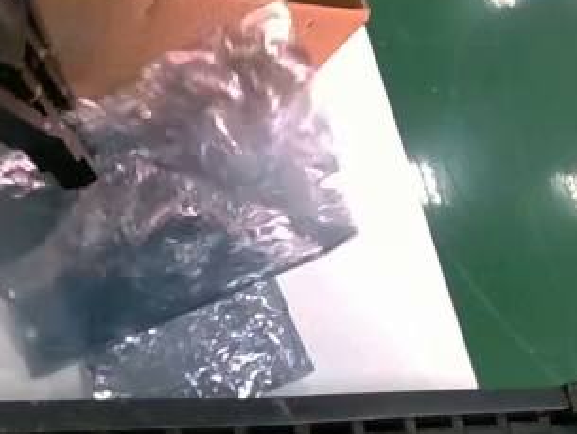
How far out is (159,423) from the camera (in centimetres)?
37.5

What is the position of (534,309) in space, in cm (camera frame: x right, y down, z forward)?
(60.3, 22.6, 194.0)

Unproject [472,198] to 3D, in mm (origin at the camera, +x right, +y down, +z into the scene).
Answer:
(470, -52, 1989)

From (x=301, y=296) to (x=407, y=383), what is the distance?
0.12 meters

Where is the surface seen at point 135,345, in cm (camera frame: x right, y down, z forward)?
(-10.2, 8.5, 49.3)

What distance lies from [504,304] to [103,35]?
1585 mm

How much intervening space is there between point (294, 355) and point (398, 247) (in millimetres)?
181

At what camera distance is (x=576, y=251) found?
212.5cm

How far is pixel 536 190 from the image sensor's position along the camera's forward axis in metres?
2.15

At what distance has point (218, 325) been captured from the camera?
1.763 ft

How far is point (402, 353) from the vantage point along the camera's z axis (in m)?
0.66

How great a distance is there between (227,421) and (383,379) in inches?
10.24

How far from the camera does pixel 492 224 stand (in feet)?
6.54

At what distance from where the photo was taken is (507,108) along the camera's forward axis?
2232 mm

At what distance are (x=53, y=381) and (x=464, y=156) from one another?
1.69 meters

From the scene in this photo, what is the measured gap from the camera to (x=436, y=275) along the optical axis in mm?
719

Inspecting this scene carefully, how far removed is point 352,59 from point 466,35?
5.283 ft

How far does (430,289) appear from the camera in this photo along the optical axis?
27.78 inches
